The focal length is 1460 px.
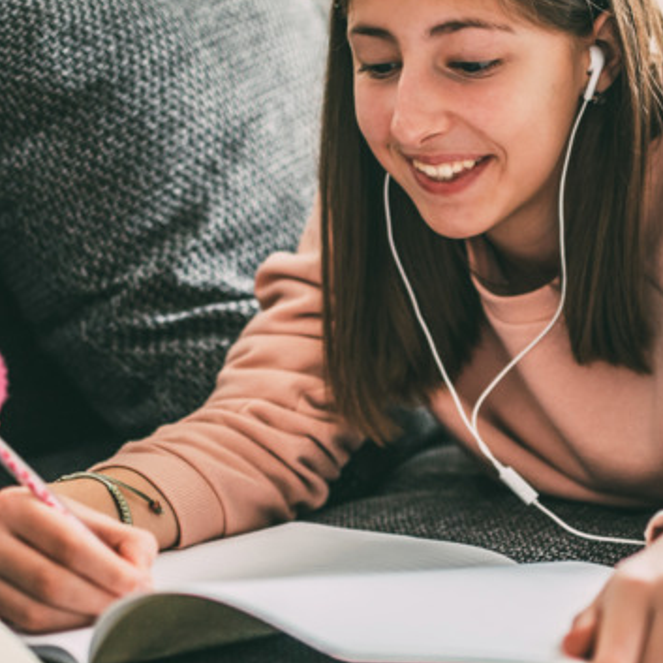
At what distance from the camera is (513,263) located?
1.19 m

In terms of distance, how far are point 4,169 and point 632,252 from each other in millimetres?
527

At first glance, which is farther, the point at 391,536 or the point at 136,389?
the point at 136,389

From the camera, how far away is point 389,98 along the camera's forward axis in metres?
1.03

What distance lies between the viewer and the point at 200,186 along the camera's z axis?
1.31 m

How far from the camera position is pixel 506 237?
1.16 meters

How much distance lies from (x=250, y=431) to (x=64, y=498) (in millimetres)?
219

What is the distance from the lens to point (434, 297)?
1167 millimetres

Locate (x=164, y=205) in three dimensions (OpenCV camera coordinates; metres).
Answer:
(-0.15, -0.11, 1.29)

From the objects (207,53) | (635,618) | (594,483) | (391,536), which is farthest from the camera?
(207,53)

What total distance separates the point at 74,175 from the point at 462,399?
0.38 meters

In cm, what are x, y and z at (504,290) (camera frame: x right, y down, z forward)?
(13, -3, 116)

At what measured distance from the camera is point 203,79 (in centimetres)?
134

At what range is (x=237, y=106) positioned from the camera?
1367mm

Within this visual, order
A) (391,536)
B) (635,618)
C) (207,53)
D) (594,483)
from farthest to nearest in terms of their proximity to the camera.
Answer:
(207,53)
(594,483)
(391,536)
(635,618)

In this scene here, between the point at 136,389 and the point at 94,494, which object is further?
the point at 136,389

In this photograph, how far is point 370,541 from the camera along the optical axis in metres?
0.87

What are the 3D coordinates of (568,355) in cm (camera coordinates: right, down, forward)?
(18, 2, 111)

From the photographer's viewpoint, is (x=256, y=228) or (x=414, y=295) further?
(x=256, y=228)

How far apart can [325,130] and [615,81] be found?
224 millimetres

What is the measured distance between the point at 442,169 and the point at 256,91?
0.41m

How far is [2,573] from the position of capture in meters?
0.77

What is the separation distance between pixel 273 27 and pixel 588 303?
1.77 ft
